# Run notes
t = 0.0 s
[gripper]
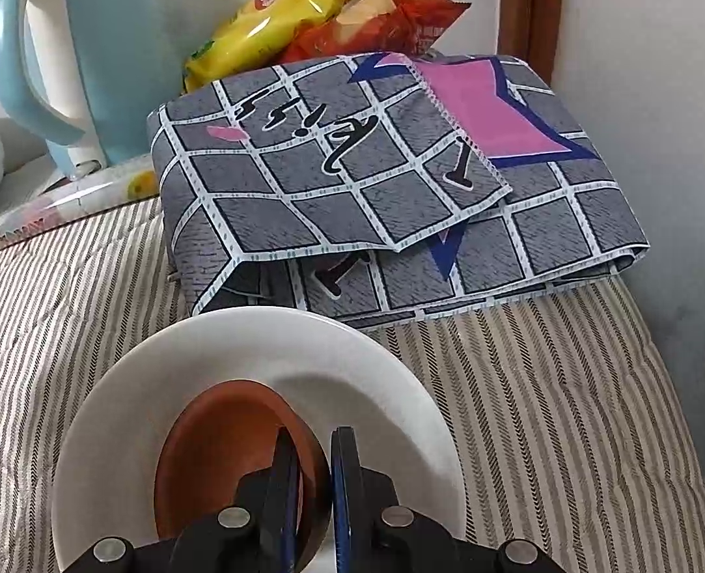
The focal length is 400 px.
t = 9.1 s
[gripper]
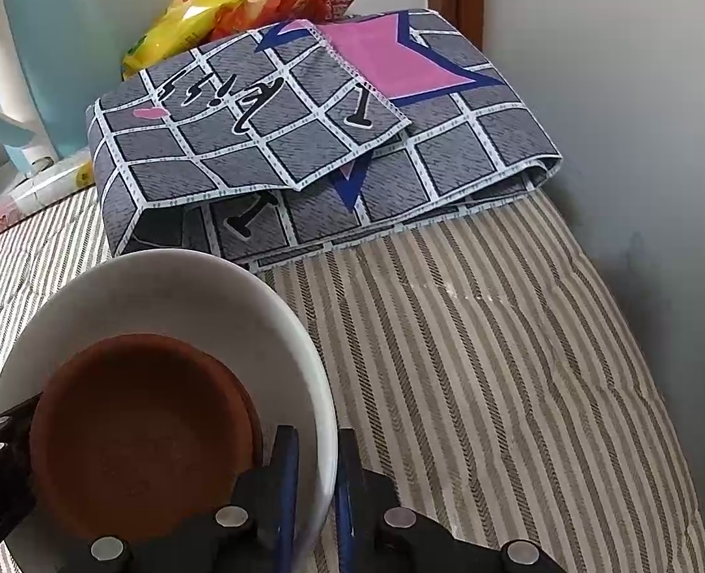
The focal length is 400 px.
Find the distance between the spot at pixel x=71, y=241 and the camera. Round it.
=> 24 cm
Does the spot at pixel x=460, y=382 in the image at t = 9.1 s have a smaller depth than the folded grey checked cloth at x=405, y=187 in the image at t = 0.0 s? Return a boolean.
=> true
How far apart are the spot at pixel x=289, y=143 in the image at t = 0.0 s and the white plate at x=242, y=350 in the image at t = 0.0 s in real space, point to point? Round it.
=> 13 cm
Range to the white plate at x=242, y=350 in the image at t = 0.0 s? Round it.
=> 13 cm
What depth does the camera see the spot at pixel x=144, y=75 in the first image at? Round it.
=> 26 cm
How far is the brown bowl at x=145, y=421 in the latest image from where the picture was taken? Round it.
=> 11 cm
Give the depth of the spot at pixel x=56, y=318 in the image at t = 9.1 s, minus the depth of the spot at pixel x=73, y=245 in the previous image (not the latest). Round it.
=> -13 cm
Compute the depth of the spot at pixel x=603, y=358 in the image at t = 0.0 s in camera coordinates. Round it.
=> 18 cm
